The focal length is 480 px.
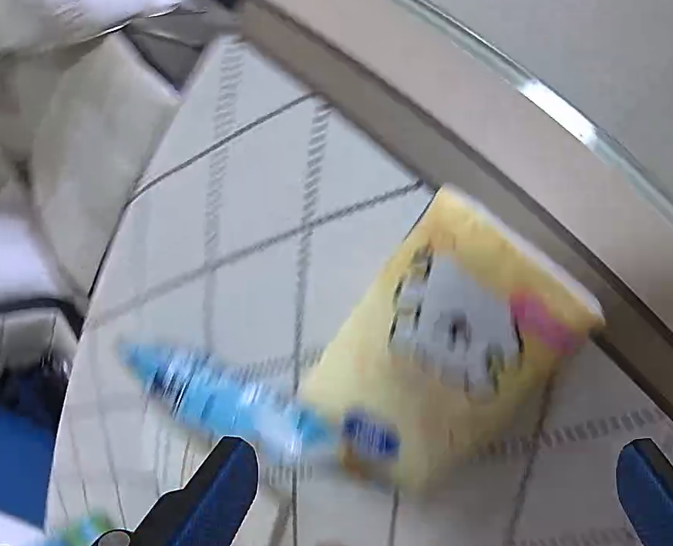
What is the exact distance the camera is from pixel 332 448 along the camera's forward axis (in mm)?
216

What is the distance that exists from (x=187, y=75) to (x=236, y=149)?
61.0 cm

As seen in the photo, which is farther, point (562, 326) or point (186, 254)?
point (186, 254)

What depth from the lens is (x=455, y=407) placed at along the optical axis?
18.2 centimetres

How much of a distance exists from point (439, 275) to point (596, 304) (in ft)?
0.200

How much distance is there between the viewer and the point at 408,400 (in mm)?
192

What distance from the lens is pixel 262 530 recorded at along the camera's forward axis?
271mm

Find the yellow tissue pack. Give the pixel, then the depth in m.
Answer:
(455, 343), 0.177 m

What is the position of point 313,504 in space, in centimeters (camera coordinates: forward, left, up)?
(24.7, 1.8, -12.9)

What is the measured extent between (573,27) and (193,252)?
85.2 cm

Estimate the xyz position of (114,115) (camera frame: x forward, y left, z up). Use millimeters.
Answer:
(729, 394, 271)

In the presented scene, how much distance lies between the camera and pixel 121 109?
2.356 feet

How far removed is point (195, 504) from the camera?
0.088m

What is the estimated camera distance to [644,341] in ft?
0.523

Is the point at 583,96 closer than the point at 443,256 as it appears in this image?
No

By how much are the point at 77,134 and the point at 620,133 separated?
101.9 cm

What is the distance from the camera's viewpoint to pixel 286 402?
23.2 cm

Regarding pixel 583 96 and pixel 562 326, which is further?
pixel 583 96
